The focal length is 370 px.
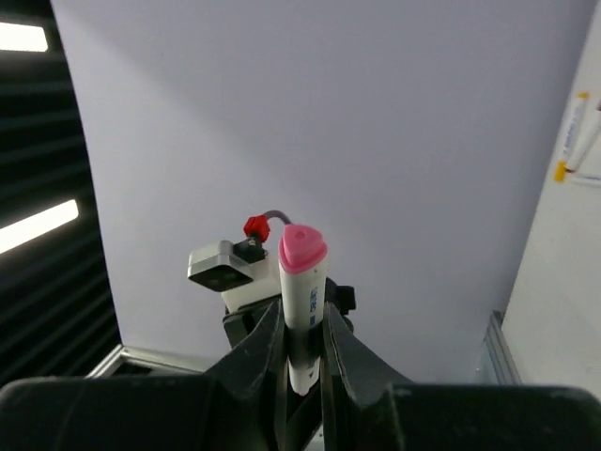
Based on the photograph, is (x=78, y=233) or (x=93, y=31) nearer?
(x=93, y=31)

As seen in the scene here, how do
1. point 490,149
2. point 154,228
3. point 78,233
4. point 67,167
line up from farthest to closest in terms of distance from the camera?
1. point 78,233
2. point 67,167
3. point 154,228
4. point 490,149

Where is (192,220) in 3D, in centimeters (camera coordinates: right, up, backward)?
(-25.1, 2.4, -80.7)

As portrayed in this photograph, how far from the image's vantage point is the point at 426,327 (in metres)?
0.80

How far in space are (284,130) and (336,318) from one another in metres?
0.61

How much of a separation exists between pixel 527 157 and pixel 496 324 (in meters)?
0.32

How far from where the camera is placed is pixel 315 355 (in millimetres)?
130

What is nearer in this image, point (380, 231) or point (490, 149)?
point (490, 149)

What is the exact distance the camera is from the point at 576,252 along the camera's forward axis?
0.46 metres

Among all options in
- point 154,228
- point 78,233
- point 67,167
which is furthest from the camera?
point 78,233

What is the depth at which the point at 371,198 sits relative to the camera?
2.312ft

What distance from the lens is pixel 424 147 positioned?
64.6 centimetres

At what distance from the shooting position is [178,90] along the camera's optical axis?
69.5 cm

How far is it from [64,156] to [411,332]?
7.222 feet

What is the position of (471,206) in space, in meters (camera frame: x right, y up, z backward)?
(0.299, 0.046, -0.671)

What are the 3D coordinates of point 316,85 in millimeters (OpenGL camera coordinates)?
(16, 253, -641)

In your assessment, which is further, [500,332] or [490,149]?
[500,332]

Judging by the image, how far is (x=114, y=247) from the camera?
88.9cm

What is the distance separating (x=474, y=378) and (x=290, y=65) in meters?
0.76

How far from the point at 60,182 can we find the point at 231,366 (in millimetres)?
2489

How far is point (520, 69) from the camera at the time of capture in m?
0.57

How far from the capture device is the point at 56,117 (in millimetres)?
2052

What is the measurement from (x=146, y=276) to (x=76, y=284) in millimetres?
1827
